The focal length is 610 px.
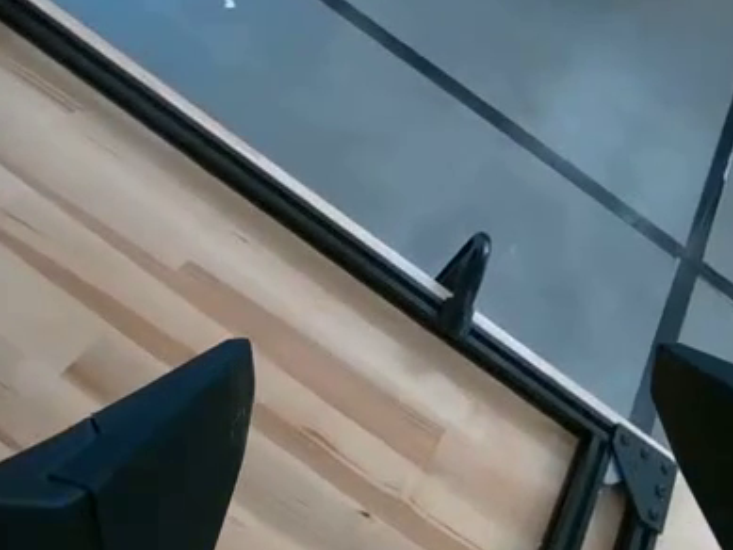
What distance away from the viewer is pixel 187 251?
1.501 feet

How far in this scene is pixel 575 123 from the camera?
2059 millimetres

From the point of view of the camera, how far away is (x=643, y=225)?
6.321 ft

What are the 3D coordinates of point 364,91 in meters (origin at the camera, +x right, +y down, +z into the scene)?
(-0.002, -0.551, 1.819)

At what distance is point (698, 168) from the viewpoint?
217.2 centimetres

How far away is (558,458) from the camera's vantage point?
1.538 ft

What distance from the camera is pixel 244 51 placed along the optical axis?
1746mm

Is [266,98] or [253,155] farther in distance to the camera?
[266,98]

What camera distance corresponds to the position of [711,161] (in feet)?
7.273

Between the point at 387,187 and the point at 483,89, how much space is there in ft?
1.935

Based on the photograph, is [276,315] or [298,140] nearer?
[276,315]

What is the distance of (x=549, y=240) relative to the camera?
5.804 ft

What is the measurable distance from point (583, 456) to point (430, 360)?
0.457 ft

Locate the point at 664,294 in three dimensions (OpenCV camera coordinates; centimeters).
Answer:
(91.9, 6.1, 181.3)

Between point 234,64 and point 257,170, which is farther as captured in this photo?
point 234,64

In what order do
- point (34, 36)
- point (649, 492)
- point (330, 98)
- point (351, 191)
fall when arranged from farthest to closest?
point (330, 98) → point (351, 191) → point (34, 36) → point (649, 492)

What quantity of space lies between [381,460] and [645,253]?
169.7 centimetres

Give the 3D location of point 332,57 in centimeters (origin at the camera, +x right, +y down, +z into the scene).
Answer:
(-9.9, -66.1, 184.3)

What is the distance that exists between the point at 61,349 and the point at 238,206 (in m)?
0.163

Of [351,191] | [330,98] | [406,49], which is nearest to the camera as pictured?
[351,191]

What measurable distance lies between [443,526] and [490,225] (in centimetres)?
137.9

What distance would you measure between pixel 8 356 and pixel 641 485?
0.450 metres

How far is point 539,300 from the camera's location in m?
1.657
